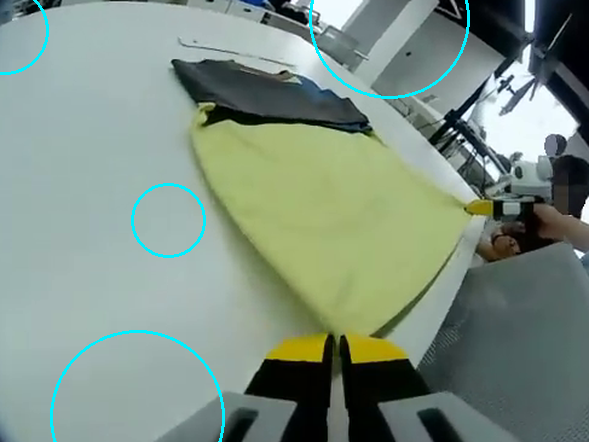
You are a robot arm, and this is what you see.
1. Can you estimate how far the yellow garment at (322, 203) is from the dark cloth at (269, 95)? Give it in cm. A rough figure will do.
20
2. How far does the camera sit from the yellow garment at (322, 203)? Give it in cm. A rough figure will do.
21
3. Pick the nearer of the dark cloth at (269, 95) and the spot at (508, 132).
dark cloth at (269, 95)
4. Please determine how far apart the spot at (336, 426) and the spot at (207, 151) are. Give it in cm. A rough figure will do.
22
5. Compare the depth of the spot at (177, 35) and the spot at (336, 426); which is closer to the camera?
spot at (336, 426)
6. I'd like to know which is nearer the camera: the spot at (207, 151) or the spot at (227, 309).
spot at (227, 309)
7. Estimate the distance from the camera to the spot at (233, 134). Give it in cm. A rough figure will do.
23
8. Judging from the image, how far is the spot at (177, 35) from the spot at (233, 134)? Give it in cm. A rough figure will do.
39
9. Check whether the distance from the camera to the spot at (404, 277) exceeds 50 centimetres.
no
